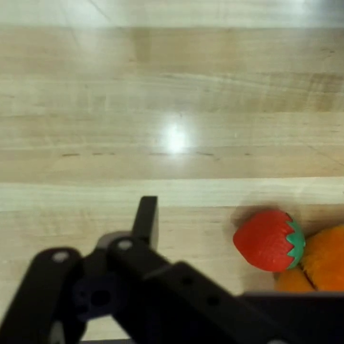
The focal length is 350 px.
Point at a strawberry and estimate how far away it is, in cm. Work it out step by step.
Location: (268, 241)
Opposite edges: (248, 218), (295, 266)
Apparent size = √((295 - 248)² + (266 - 218)²) = 67 px
Actual size ≈ 4.7 cm
Depth = focal length × actual size / apparent size = 350 × 4.7 / 67 = 24.6 cm
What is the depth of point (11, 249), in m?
0.281
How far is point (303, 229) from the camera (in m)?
0.293
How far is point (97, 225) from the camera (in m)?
0.274
